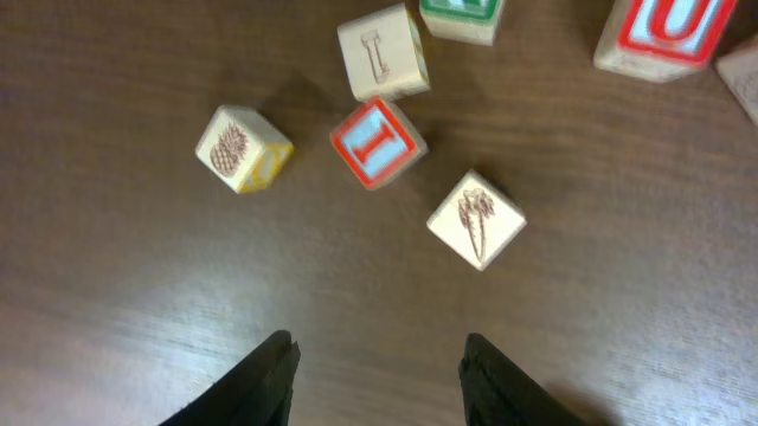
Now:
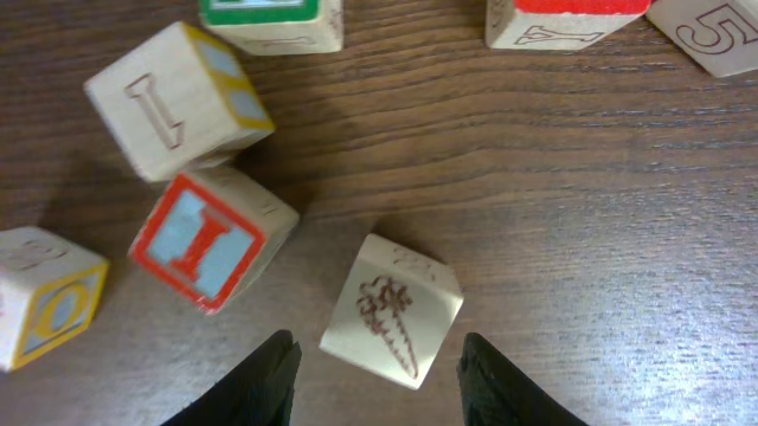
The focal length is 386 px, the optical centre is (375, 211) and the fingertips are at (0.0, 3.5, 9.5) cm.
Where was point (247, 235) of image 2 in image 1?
[404, 146]
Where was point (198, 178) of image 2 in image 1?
[386, 103]
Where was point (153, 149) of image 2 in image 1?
[365, 79]
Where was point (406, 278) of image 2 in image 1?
[494, 197]
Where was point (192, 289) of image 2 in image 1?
[361, 170]
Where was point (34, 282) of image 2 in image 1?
[265, 141]
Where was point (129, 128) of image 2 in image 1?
[355, 62]
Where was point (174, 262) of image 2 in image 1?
[355, 150]
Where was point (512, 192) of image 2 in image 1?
[578, 169]
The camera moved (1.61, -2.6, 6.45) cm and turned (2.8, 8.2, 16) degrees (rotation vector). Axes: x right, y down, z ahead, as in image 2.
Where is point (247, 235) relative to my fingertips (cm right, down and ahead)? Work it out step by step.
Same point in image 1: (404, 146)
Lens distortion: small
With the camera's turn undone = (404, 146) rotated by (-2.8, -8.2, -16) degrees = (333, 167)
Shift in x = 333 − 247 = 86 px
Pixels from centre = 333 − 375 = -42 px
Depth = (focal length × move right − pixels from centre × move ahead) ÷ shift = (386 × 1.61 − (-42) × 6.45) ÷ 86 = (621.46 − (-270.9)) ÷ 86 = 892.36 ÷ 86 = 10.4 cm
Right of the camera = (x − centre x) × depth ÷ focal length = (247 − 375) × 10.4 ÷ 386 = -3.4 cm
Down from the camera = (y − centre y) × depth ÷ focal length = (235 − 211) × 10.4 ÷ 386 = 0.6 cm
From the fingertips = (right, down, depth) − fingertips = (-3.4, 0.6, 10.4) − (0.0, 3.5, 9.5) = (-3.4, -2.9, 0.9) cm
Between the fingers? no
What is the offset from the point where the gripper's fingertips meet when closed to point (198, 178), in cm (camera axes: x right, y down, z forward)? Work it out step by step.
Same point in image 1: (386, 103)
Lens distortion: small
With the camera's turn undone = (386, 103) rotated by (-2.8, -8.2, -16) degrees = (304, 131)
Shift in x = 304 − 198 = 106 px
Pixels from centre = 304 − 375 = -71 px
Depth = (focal length × move right − pixels from centre × move ahead) ÷ shift = (386 × 1.61 − (-71) × 6.45) ÷ 106 = (621.46 − (-457.95)) ÷ 106 = 1079.41 ÷ 106 = 10.2 cm
Right of the camera = (x − centre x) × depth ÷ focal length = (198 − 375) × 10.2 ÷ 386 = -4.7 cm
Down from the camera = (y − centre y) × depth ÷ focal length = (178 − 211) × 10.2 ÷ 386 = -0.9 cm
From the fingertips = (right, down, depth) − fingertips = (-4.7, -0.9, 10.2) − (0.0, 3.5, 9.5) = (-4.7, -4.4, 0.7) cm
Between the fingers? no
